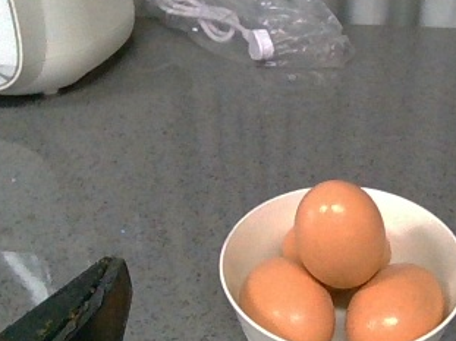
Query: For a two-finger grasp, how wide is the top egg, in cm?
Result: 4.1 centimeters.
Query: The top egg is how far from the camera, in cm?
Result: 26.1 centimeters.
